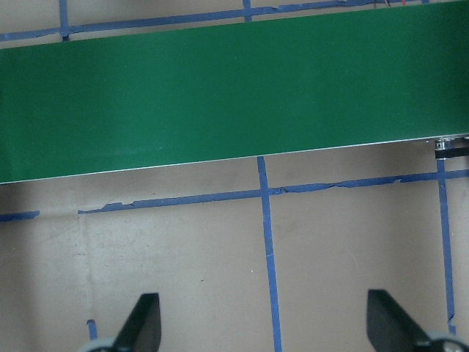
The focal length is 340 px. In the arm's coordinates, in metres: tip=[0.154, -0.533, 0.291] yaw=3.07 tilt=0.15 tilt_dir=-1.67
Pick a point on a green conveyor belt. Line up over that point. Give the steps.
Green conveyor belt: at (374, 76)
Where the gripper would land: (245, 228)
Gap right in the image ~ 0.145 m
Gap up in the image ~ 0.175 m
Image right, in the arm's axes = (cos(yaw), sin(yaw)) = (cos(3.07), sin(3.07)) = (-0.997, 0.072)
Image up, in the arm's axes = (-sin(yaw), cos(yaw)) = (-0.072, -0.997)
Move = gap right * image right + gap up * image up = 0.145 * (-0.997, 0.072) + 0.175 * (-0.072, -0.997) = (-0.157, -0.164) m
Target = tip + move = (0.154, -0.533) + (-0.157, -0.164) = (-0.003, -0.697) m
Length of the move = sqrt((-0.157)**2 + (-0.164)**2) = 0.227 m
Lined up to begin with (within 0.02 m)? 0.227 >= 0.02, so no
